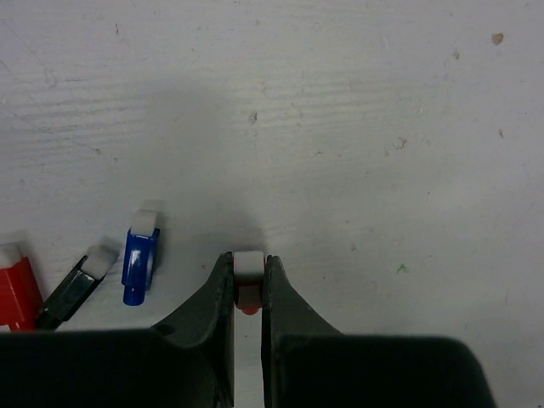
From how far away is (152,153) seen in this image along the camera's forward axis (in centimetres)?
13.8

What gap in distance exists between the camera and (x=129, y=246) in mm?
134

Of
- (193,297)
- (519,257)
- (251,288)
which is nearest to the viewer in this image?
(193,297)

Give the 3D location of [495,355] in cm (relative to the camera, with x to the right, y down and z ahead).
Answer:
(14.2, 9.7, 21.3)

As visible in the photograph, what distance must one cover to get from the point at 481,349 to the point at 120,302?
0.708 ft

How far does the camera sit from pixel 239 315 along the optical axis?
0.543 ft

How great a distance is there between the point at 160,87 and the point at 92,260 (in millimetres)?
77

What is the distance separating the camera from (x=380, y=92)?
154 mm

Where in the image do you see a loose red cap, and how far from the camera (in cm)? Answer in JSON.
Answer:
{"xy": [17, 293], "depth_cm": 13.0}

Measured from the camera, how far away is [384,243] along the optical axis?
17.4 cm

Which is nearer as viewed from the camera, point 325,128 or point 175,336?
point 175,336

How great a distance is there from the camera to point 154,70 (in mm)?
131

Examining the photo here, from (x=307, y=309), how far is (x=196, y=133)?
89 millimetres

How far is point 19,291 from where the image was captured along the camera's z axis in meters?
0.13

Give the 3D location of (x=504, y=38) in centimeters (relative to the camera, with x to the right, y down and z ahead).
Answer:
(11.3, -8.3, 16.2)

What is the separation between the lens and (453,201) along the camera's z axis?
0.18 m

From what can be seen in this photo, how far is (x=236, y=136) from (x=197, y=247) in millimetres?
54
